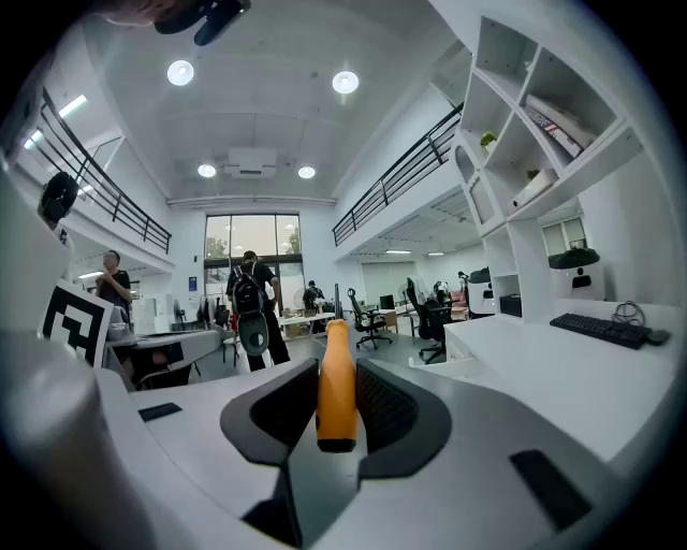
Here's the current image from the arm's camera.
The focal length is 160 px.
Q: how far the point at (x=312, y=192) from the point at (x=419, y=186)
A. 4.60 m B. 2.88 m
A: A. 4.60 m
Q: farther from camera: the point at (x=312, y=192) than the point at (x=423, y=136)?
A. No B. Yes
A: B. Yes
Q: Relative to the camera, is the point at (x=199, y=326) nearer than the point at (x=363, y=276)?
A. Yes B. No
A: A. Yes
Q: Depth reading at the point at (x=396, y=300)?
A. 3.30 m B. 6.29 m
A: B. 6.29 m
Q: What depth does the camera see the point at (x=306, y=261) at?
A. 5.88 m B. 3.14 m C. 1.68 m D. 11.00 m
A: A. 5.88 m
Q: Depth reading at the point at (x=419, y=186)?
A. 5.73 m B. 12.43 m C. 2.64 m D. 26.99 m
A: C. 2.64 m
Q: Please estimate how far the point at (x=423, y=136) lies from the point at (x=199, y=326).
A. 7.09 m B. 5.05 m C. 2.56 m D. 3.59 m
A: A. 7.09 m
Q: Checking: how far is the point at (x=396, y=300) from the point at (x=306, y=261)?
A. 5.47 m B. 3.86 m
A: B. 3.86 m
